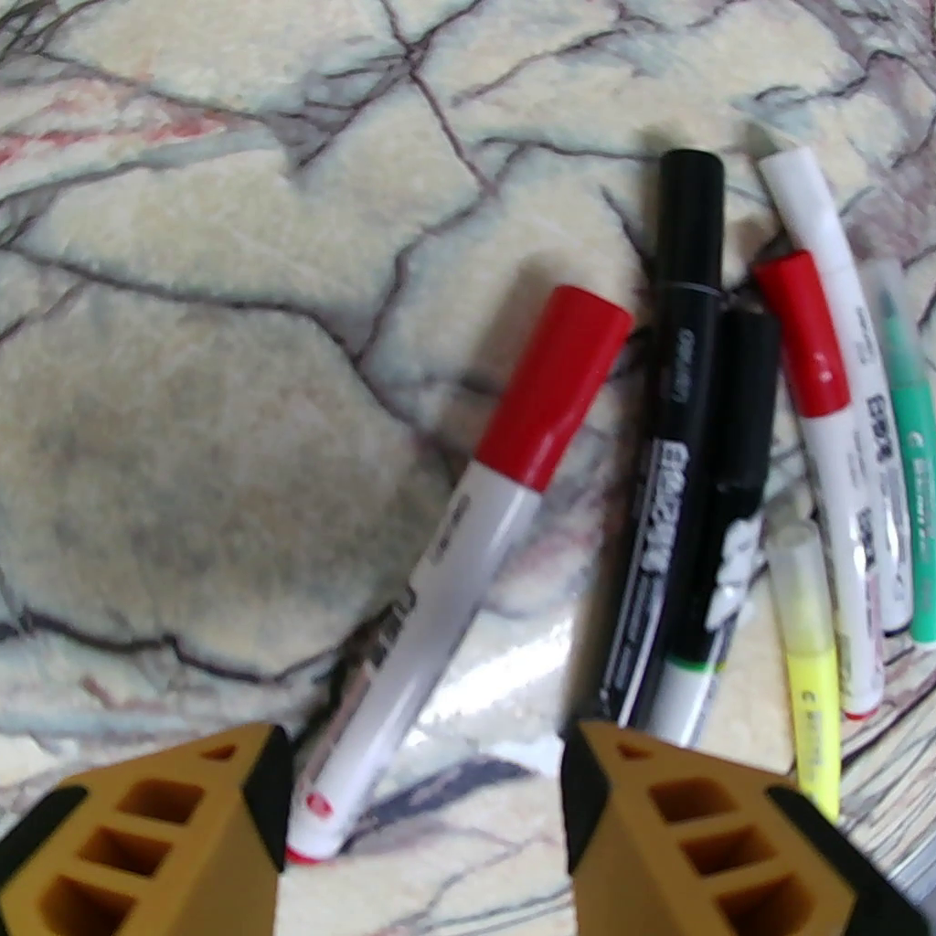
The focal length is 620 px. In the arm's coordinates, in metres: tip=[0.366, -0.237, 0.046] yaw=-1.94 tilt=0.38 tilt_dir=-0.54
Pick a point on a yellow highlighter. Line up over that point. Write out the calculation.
Yellow highlighter: pixel (810, 658)
Spot straight below the gripper: (389, 669)
Gap right in the picture ≈ 0.111 m
Gap up in the picture ≈ -0.013 m
Picture right, in the arm's axes = (cos(yaw), sin(yaw)) = (cos(-1.94), sin(-1.94)) = (-0.361, -0.933)
Picture up, in the arm's axes = (-sin(yaw), cos(yaw)) = (0.933, -0.361)
Move = gap right × picture right + gap up × picture up = 0.111 × (-0.361, -0.933) + (-0.013) × (0.933, -0.361) = (-0.052, -0.099) m
Target = tip + move = (0.366, -0.237) + (-0.052, -0.099) = (0.314, -0.336) m
Distance to move = √((-0.052)² + (-0.099)²) = 0.112 m
Already lined up (within 0.02 m)? 0.112 ≥ 0.02, so no
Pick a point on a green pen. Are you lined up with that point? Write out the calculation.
Green pen: pixel (915, 474)
Spot straight below the gripper: (389, 669)
Gap right in the picture ≈ 0.150 m
Gap up in the picture ≈ 0.036 m
Picture right, in the arm's axes = (cos(yaw), sin(yaw)) = (cos(-1.94), sin(-1.94)) = (-0.361, -0.933)
Picture up, in the arm's axes = (-sin(yaw), cos(yaw)) = (0.933, -0.361)
Move = gap right × picture right + gap up × picture up = 0.150 × (-0.361, -0.933) + 0.036 × (0.933, -0.361) = (-0.021, -0.153) m
Target = tip + move = (0.366, -0.237) + (-0.021, -0.153) = (0.345, -0.390) m
Distance to move = √((-0.021)² + (-0.153)²) = 0.154 m
Lined up (within 0.02 m)? 0.154 ≥ 0.02, so no
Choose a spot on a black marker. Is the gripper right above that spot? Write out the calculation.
Black marker: pixel (674, 412)
Spot straight below the gripper: (389, 669)
Gap right in the picture ≈ 0.056 m
Gap up in the picture ≈ 0.051 m
Picture right, in the arm's axes = (cos(yaw), sin(yaw)) = (cos(-1.94), sin(-1.94)) = (-0.361, -0.933)
Picture up, in the arm's axes = (-sin(yaw), cos(yaw)) = (0.933, -0.361)
Move = gap right × picture right + gap up × picture up = 0.056 × (-0.361, -0.933) + 0.051 × (0.933, -0.361) = (0.027, -0.071) m
Target = tip + move = (0.366, -0.237) + (0.027, -0.071) = (0.393, -0.308) m
Distance to move = √(0.027² + (-0.071)²) = 0.076 m
Lined up (within 0.02 m)? 0.076 ≥ 0.02, so no
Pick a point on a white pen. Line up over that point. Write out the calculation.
White pen: pixel (445, 586)
Spot straight below the gripper: (389, 669)
Gap right in the picture ≈ 0.012 m
Gap up in the picture ≈ 0.017 m
Picture right, in the arm's axes = (cos(yaw), sin(yaw)) = (cos(-1.94), sin(-1.94)) = (-0.361, -0.933)
Picture up, in the arm's axes = (-sin(yaw), cos(yaw)) = (0.933, -0.361)
Move = gap right × picture right + gap up × picture up = 0.012 × (-0.361, -0.933) + 0.017 × (0.933, -0.361) = (0.012, -0.017) m
Target = tip + move = (0.366, -0.237) + (0.012, -0.017) = (0.378, -0.254) m
Distance to move = √(0.012² + (-0.017)²) = 0.021 m
Already lined up (within 0.02 m)? 0.021 ≥ 0.02, so no
